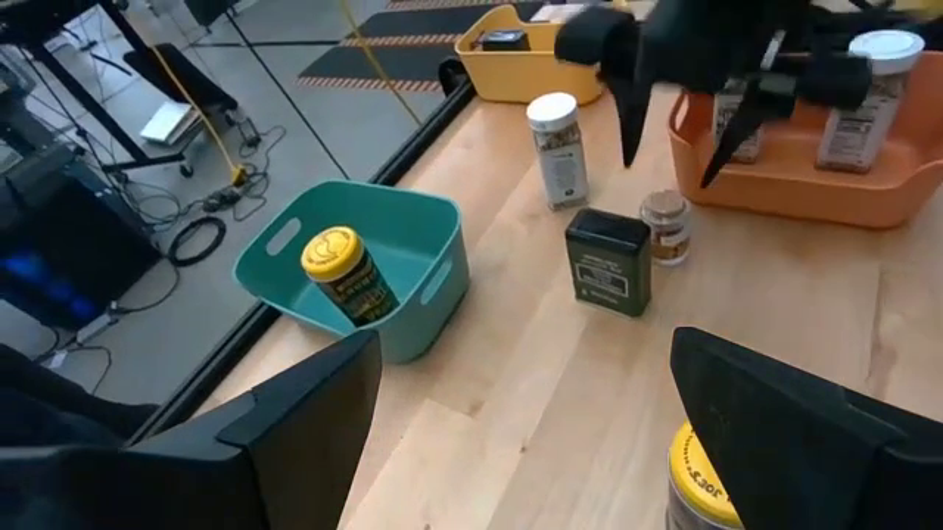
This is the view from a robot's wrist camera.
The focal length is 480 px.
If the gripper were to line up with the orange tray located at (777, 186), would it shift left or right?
right

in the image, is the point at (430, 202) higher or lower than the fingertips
higher

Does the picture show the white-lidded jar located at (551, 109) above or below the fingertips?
above

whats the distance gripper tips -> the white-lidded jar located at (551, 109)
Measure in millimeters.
about 357 millimeters

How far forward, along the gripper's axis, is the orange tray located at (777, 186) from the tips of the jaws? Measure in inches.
about 11.3 inches

